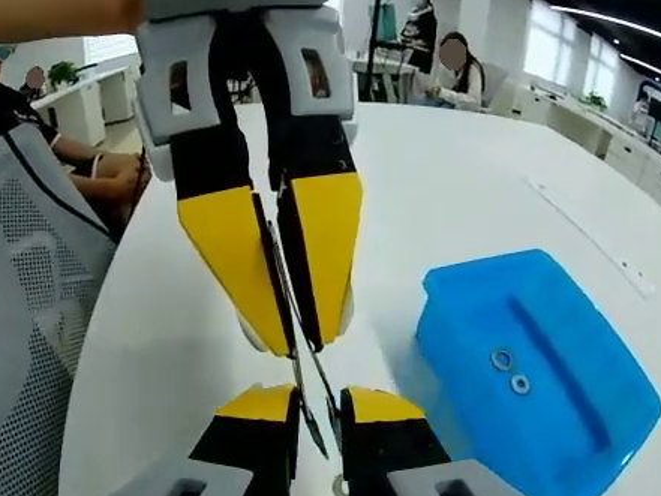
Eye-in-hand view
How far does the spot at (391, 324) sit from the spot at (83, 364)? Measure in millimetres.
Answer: ~225 mm
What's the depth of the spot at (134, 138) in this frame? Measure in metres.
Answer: ~2.621 m
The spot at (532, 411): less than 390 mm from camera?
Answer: yes
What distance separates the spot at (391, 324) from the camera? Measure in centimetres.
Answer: ~21.9 cm
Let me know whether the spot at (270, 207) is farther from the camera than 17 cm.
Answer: yes
